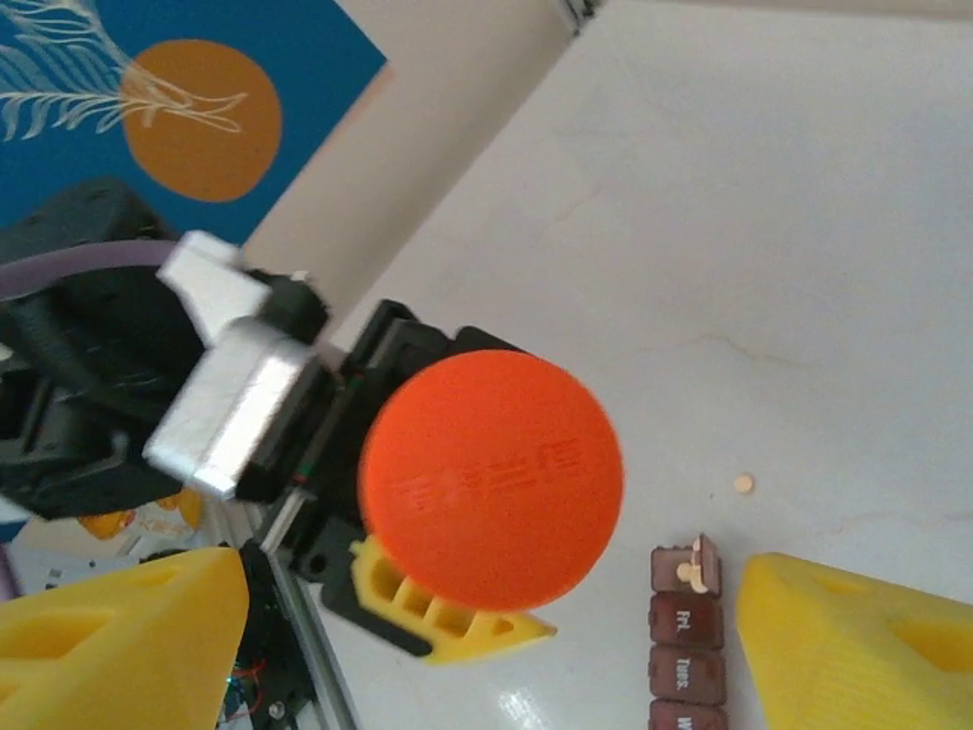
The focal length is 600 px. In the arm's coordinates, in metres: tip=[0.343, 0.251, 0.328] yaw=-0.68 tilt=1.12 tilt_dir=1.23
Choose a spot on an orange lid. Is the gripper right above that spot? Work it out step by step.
Orange lid: at (491, 472)
Spot straight below the gripper: (540, 594)
Gap right in the image ~ -0.004 m
Gap up in the image ~ 0.021 m
Image right, in the arm's axes = (cos(yaw), sin(yaw)) = (cos(-0.68), sin(-0.68)) = (0.778, -0.629)
Image up, in the arm's axes = (-sin(yaw), cos(yaw)) = (0.629, 0.778)
Move = gap right * image right + gap up * image up = -0.004 * (0.778, -0.629) + 0.021 * (0.629, 0.778) = (0.010, 0.019) m
Goal = tip + move = (0.343, 0.251) + (0.010, 0.019) = (0.353, 0.270) m
Length of the move = sqrt(0.010**2 + 0.019**2) = 0.021 m
Lined up (within 0.02 m)? 0.021 >= 0.02, so no
